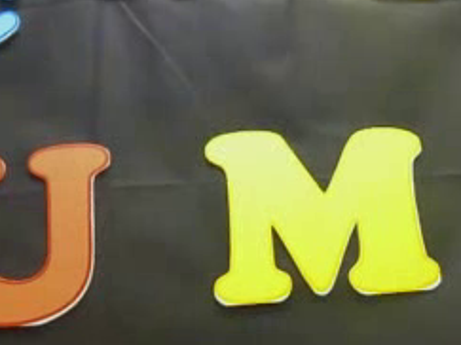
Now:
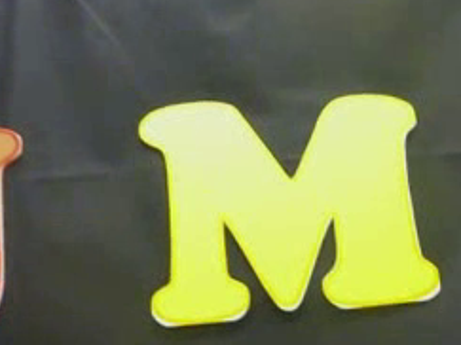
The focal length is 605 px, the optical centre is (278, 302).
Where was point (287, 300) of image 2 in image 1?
[321, 287]
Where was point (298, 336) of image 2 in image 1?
[329, 316]
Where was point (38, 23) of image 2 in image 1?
[121, 59]
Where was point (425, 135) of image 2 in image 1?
[429, 160]
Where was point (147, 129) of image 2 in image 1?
[211, 151]
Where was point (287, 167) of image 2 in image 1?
[321, 184]
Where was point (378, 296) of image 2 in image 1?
[393, 285]
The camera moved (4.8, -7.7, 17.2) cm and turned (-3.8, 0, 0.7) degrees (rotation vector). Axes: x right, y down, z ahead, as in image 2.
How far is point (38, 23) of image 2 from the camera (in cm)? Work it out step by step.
Same point in image 1: (121, 59)
Lens distortion: too large to triangulate
Depth by eye ≈ 62.6 cm
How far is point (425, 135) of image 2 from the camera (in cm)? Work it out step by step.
Same point in image 1: (429, 160)
Lens distortion: too large to triangulate
Depth by eye ≈ 67.6 cm
